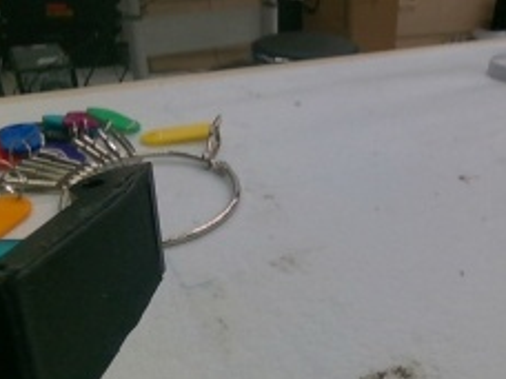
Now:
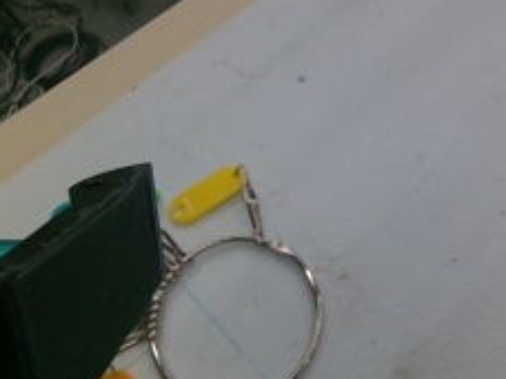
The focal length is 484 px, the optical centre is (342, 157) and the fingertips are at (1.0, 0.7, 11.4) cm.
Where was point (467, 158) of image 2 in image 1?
[417, 161]
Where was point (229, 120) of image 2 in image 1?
[225, 108]
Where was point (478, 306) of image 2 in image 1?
[386, 238]
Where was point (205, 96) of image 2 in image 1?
[214, 96]
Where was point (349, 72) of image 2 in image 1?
[339, 107]
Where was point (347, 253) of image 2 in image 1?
[279, 186]
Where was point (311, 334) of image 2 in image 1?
[214, 217]
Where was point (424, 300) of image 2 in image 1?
[336, 223]
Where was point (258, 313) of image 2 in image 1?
[176, 200]
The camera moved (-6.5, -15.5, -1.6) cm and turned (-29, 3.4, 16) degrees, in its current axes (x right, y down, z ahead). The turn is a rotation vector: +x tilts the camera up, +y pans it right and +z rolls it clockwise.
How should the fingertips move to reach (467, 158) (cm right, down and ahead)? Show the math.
Match in image 1: (417, 161)
Lens distortion: small
Corrected for the turn = (417, 161) rotated by (29, -3.4, -16) degrees = (356, -123)
Shift in y = -123 − 158 = -281 px
Pixels from centre = -123 − 157 = -280 px
Depth = (focal length × move down − pixels from centre × move ahead) / shift = (484 × (-15.5) − (-280) × (-1.6)) / (-281) = (-7502 − 448) / (-281) = -7950 / (-281) = 28.3 cm
Right of the camera = (x − centre x) × depth / focal length = (467 − 342) × 28.3 / 484 = 7.3 cm
Down from the camera = (y − centre y) × depth / focal length = (158 − 157) × 28.3 / 484 = 0.1 cm
From the fingertips = (right, down, depth) − fingertips = (7.3, 0.1, 28.3) − (1.0, 0.7, 11.4) = (6.3, -0.6, 16.9) cm
Is that point where the fingertips would close? no
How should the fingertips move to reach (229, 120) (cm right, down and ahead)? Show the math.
Match in image 1: (225, 108)
Lens distortion: small
Corrected for the turn = (225, 108) rotated by (29, -3.4, -16) degrees = (119, -128)
Shift in y = -128 − 120 = -248 px
Pixels from centre = -128 − 157 = -285 px
Depth = (focal length × move down − pixels from centre × move ahead) / shift = (484 × (-15.5) − (-285) × (-1.6)) / (-248) = (-7502 − 456) / (-248) = -7958 / (-248) = 32.1 cm
Right of the camera = (x − centre x) × depth / focal length = (229 − 342) × 32.1 / 484 = -7.5 cm
Down from the camera = (y − centre y) × depth / focal length = (120 − 157) × 32.1 / 484 = -2.5 cm
From the fingertips = (right, down, depth) − fingertips = (-7.5, -2.5, 32.1) − (1.0, 0.7, 11.4) = (-8.5, -3.2, 20.7) cm
Is that point where the fingertips would close? no
